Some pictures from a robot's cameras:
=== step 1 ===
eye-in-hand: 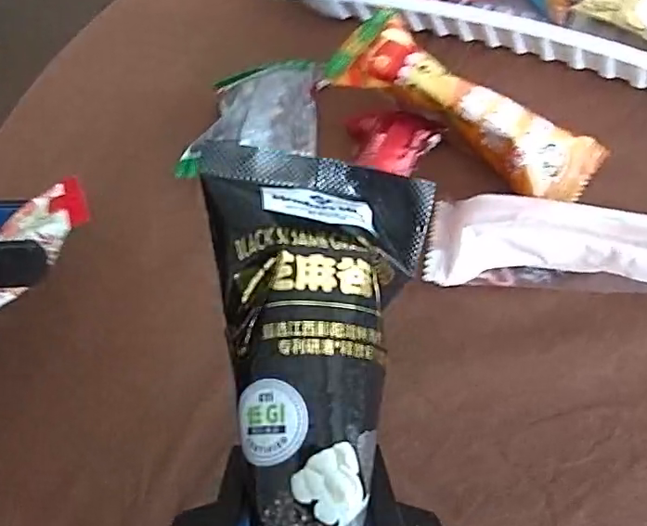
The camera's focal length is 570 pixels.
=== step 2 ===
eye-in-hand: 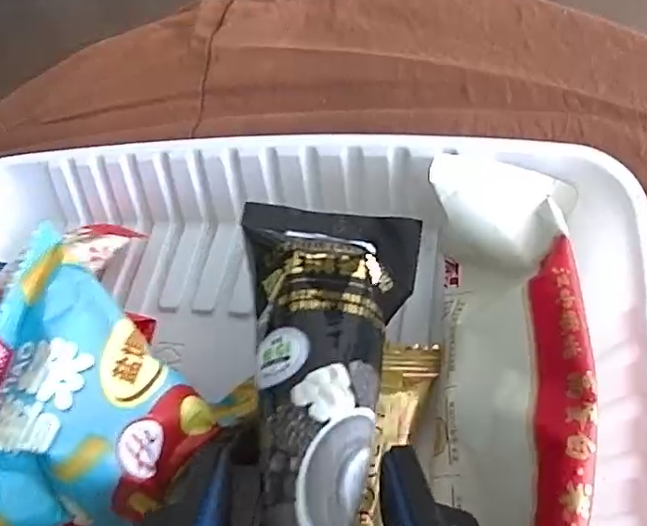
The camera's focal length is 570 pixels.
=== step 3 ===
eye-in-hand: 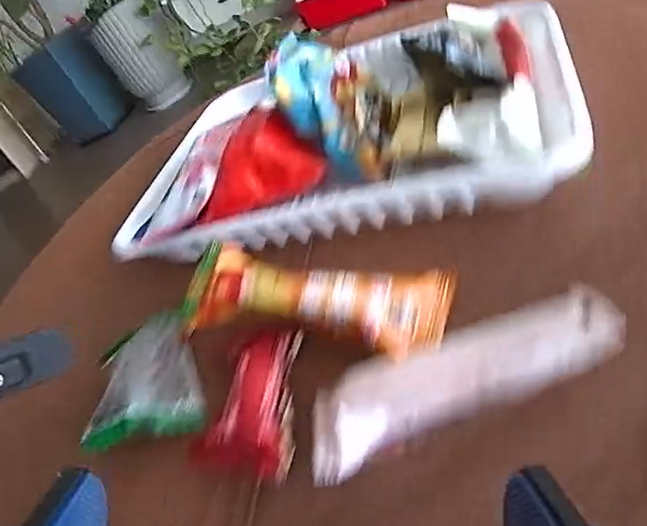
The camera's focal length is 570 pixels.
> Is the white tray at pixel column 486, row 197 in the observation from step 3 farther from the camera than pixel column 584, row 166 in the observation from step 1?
Yes
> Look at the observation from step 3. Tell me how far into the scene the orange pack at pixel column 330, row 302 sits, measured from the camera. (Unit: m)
0.207
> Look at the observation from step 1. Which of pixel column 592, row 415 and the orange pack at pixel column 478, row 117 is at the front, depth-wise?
pixel column 592, row 415
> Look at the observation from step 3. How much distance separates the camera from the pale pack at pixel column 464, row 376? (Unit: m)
0.177
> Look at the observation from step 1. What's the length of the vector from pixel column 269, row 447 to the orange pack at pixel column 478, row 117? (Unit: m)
0.162
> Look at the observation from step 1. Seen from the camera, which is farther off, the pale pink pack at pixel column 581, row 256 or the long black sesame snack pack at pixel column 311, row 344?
pale pink pack
